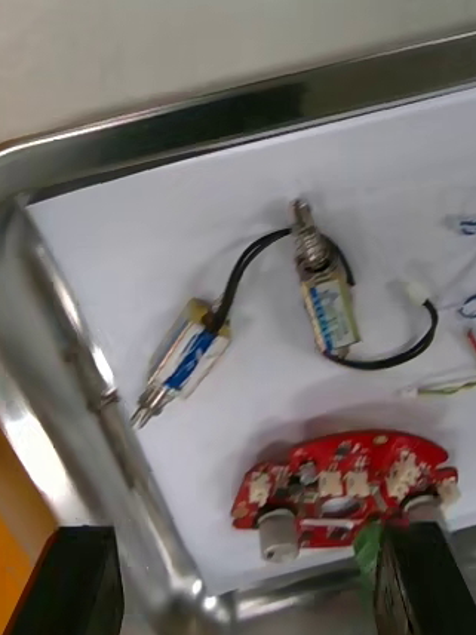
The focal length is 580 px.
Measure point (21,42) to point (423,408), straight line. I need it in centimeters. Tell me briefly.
From point (21,42) to point (423,408) it is 19.2 cm.
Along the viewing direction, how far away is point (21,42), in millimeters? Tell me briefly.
The depth of point (21,42) is 149 mm.
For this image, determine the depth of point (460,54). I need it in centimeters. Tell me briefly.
The range from the camera to point (460,54) is 13.1 cm.
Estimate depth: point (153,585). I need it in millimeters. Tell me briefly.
Point (153,585) is at a depth of 254 mm.
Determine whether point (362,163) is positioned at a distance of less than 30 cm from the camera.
Yes
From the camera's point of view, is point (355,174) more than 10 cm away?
Yes
